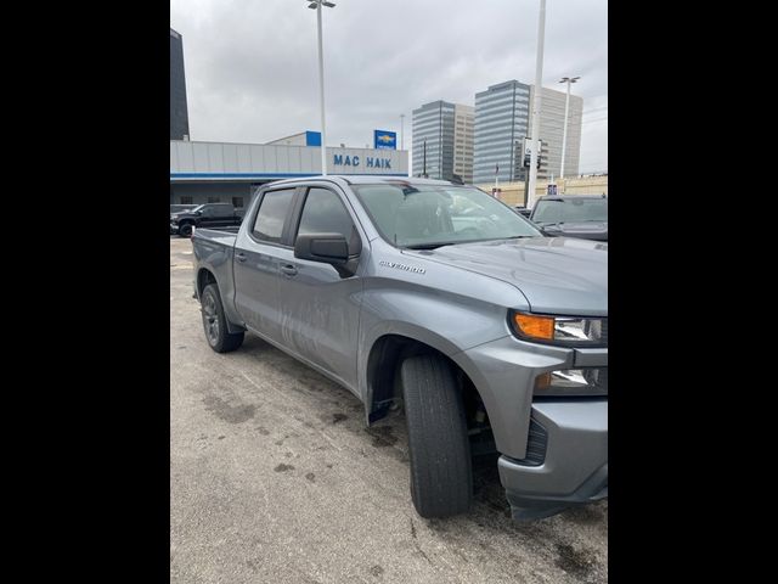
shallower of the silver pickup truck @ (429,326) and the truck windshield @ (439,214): The silver pickup truck.
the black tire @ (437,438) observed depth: 3.08 m.
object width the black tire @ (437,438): 0.32 m.
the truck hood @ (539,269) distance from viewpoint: 3.09 m.
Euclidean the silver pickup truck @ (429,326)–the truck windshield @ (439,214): 1.49 m.
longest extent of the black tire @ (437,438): 0.88 m.
